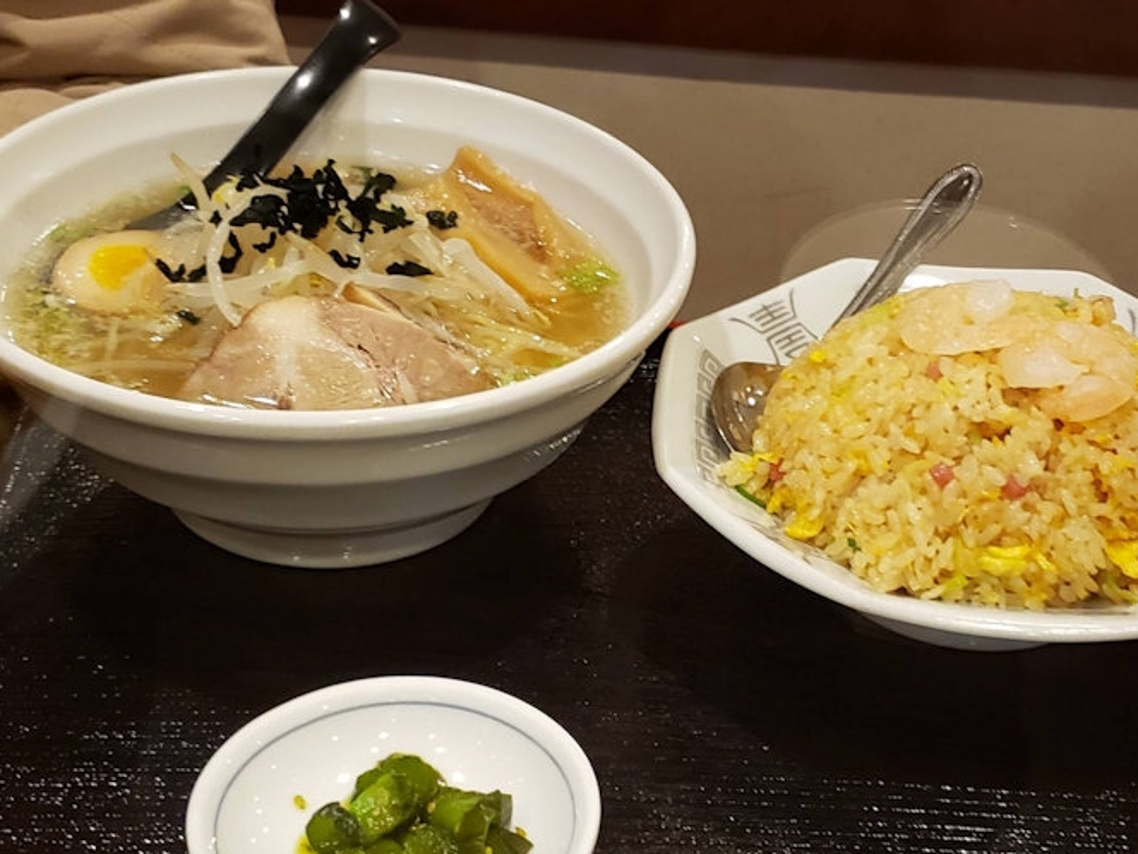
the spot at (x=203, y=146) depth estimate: 55.0 centimetres
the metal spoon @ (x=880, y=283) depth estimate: 56.5 centimetres
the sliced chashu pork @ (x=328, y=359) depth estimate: 45.8 centimetres
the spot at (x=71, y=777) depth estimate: 42.7 centimetres
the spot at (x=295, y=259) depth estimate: 50.5 centimetres
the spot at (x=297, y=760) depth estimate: 42.6 centimetres
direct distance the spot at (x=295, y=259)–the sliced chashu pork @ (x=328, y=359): 6.0 centimetres
